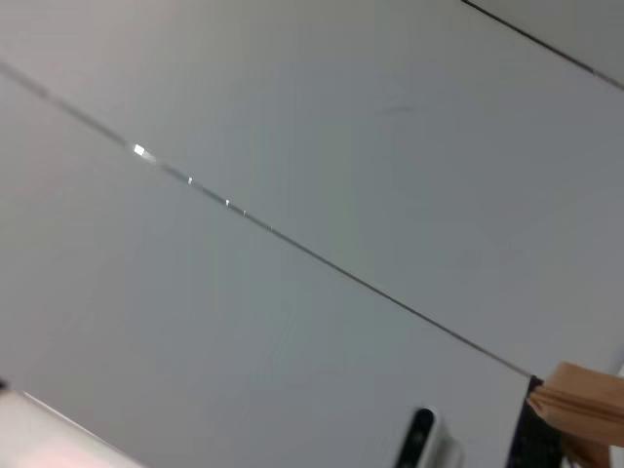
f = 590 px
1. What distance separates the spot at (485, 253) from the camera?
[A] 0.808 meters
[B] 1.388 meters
A
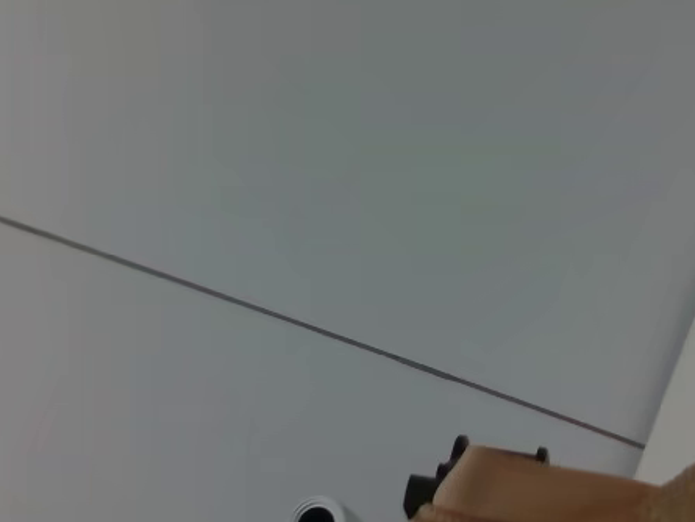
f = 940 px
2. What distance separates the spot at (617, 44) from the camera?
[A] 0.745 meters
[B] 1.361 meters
A
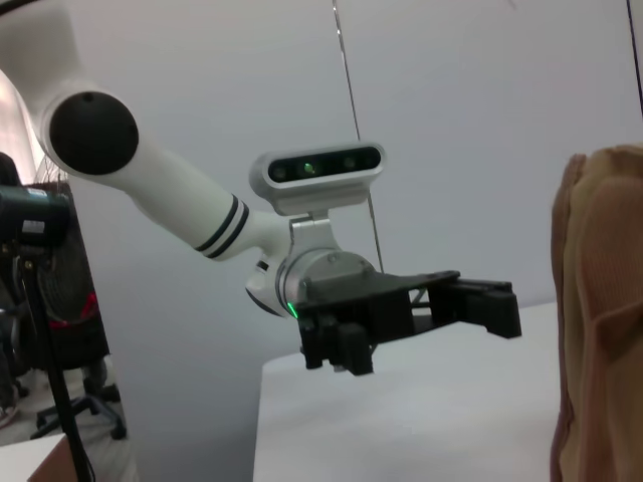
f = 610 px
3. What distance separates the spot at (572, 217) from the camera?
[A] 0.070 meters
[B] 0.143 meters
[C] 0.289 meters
C
